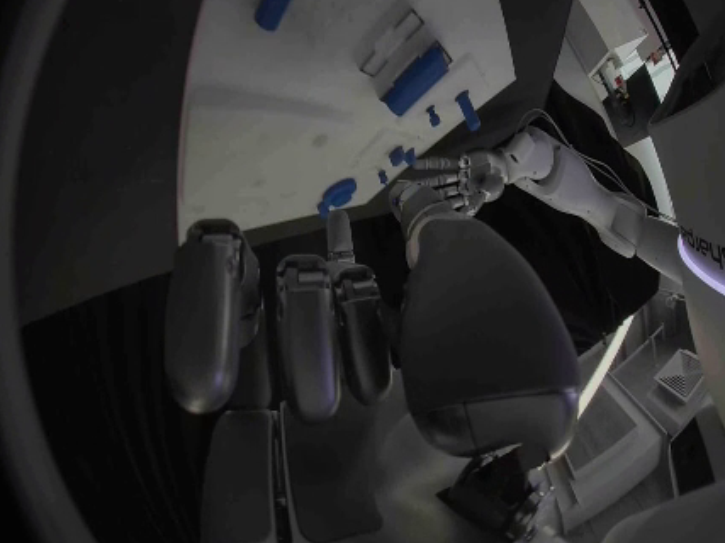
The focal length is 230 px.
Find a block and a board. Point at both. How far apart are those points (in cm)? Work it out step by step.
Block: pixel (416, 80), depth ≈ 17.7 cm
Board: pixel (335, 53), depth ≈ 14.3 cm
Offset in the image plane ≈ 6.2 cm
Depth offset = 17.7 - 14.3 = 3.4 cm
Distance = √(offset in the image plane² + depth offset²) = √(6.2² + 3.4²) = 7.1 cm
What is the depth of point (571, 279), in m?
1.07
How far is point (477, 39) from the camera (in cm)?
19.7
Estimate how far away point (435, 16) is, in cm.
15.0
